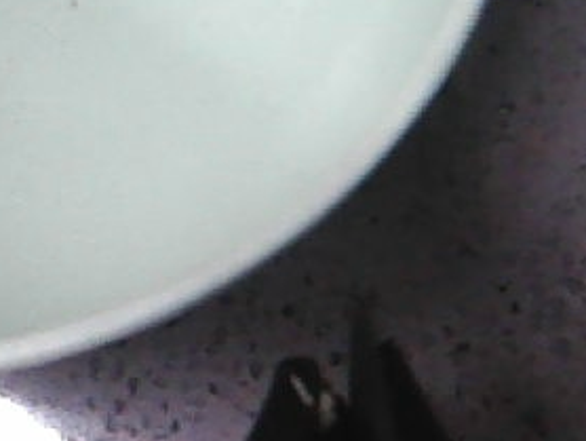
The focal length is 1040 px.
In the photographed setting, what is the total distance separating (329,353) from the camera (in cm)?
15.9

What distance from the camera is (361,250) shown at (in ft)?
0.534

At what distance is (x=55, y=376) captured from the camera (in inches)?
6.36

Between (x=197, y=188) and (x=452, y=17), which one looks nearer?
(x=452, y=17)

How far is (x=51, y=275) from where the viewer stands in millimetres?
155

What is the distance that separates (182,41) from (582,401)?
0.277 ft

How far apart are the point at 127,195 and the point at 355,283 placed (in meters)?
0.038

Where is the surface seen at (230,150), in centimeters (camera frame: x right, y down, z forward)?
(-1.0, -1.1, 16.4)

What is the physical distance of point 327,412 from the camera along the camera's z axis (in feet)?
0.326

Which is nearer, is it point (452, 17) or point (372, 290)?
point (452, 17)

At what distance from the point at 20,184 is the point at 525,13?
0.087m

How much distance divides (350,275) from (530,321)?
1.11 inches

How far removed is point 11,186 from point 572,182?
88 mm

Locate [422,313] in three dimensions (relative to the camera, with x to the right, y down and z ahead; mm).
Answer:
(20, 14, 159)

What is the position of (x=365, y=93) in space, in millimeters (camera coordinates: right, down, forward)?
(11, -18, 150)

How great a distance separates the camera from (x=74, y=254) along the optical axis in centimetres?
15.8

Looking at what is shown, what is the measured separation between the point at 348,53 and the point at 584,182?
0.140 feet

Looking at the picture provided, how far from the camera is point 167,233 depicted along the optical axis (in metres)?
0.157

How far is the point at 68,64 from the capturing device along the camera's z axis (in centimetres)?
17.0

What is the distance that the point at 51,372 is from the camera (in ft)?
0.530

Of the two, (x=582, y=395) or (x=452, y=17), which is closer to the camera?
(x=452, y=17)
